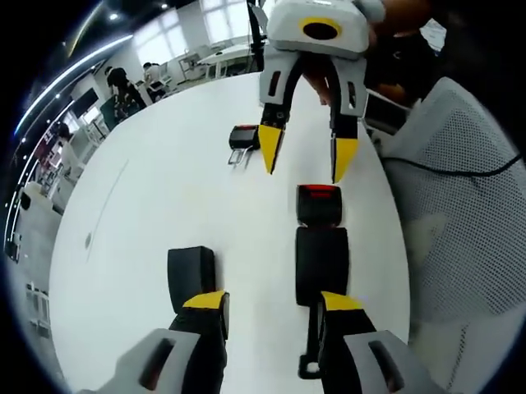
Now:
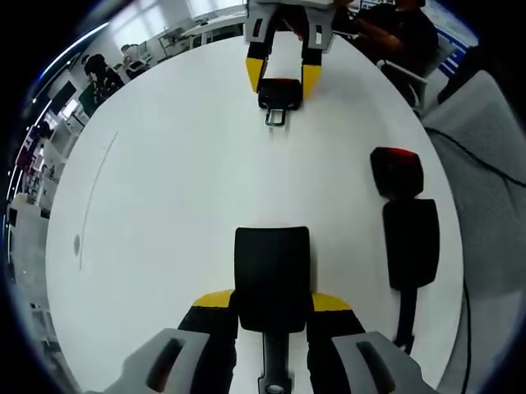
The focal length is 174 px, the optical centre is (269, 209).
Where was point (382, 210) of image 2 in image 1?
[296, 235]
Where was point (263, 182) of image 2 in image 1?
[216, 207]
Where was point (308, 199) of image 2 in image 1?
[242, 221]
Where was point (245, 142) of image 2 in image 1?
[213, 176]
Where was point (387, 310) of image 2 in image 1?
[295, 322]
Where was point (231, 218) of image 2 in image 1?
[191, 228]
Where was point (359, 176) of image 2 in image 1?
[288, 206]
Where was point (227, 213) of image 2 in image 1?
[189, 225]
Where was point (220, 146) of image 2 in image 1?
[197, 178]
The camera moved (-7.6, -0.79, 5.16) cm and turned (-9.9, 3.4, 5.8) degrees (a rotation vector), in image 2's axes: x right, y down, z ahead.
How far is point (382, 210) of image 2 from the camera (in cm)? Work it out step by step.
In image 1: (296, 235)
Lens distortion: too large to triangulate
Depth ≈ 12.8 cm
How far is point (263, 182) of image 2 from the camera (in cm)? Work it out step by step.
In image 1: (216, 207)
Lens distortion: small
Corrected for the turn = (216, 207) rotated by (9.9, -3.4, -5.8) degrees = (202, 182)
Shift in x = 202 − 263 = -61 px
Pixels from centre = 202 − 269 = -67 px
Depth = (focal length × move right − pixels from centre × move ahead) / shift = (174 × (-7.6) − (-67) × 5.16) / (-61) = (-1322.4 − (-345.72)) / (-61) = -976.68 / (-61) = 16.0 cm
